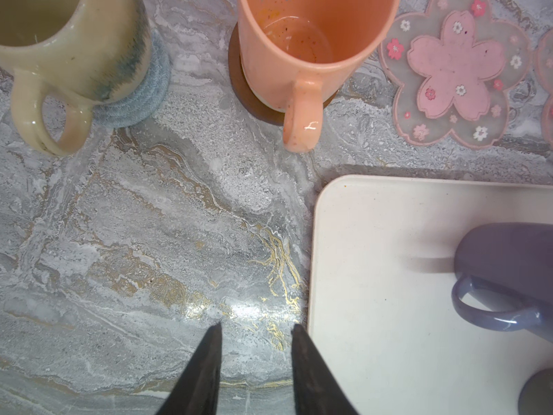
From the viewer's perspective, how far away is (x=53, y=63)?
0.12 meters

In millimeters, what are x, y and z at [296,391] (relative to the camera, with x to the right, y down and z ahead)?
(7, 64, 89)

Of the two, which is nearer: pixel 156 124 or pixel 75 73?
pixel 75 73

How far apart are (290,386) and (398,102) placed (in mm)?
292

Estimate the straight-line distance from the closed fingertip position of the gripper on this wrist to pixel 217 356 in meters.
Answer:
0.02

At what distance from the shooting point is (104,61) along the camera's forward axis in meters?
0.14

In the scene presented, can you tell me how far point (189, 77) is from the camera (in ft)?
0.70

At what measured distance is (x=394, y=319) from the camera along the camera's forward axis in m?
0.26

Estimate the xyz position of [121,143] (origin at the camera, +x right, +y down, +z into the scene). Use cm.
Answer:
(-14.8, -5.7, 20.9)

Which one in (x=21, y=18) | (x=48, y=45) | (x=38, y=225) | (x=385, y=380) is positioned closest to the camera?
(x=48, y=45)

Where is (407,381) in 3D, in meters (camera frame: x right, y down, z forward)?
(0.137, 0.171, 0.262)

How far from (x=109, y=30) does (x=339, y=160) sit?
203 mm

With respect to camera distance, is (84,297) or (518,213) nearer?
(84,297)

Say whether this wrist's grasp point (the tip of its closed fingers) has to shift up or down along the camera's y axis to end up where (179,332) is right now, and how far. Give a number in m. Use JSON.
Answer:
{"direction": "down", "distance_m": 0.068}

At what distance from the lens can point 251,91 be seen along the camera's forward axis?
0.21 m

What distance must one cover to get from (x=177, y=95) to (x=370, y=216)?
0.22 metres

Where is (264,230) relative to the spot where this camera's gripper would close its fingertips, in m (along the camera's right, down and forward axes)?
(-0.004, -0.028, 0.139)

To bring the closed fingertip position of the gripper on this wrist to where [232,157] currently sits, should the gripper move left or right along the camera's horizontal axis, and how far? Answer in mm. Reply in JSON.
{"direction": "left", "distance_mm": 35}

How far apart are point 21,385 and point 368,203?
382 millimetres

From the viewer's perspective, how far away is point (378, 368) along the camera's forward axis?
25.6 centimetres

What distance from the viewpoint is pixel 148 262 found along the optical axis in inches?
8.65

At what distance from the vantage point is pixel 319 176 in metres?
0.24

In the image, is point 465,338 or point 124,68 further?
point 465,338

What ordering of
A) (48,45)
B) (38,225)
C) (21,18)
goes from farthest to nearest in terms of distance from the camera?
(38,225), (21,18), (48,45)

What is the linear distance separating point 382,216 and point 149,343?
10.32 inches

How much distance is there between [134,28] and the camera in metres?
0.15

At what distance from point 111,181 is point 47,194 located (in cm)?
6.1
